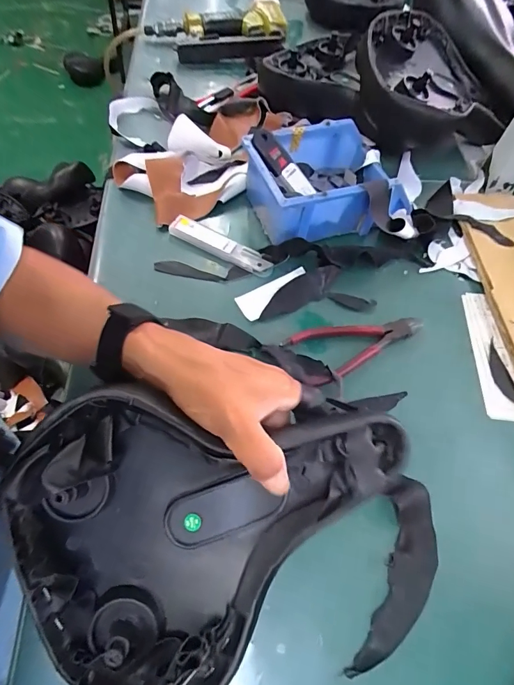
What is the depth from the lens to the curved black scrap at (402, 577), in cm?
31.4
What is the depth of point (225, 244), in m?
0.453
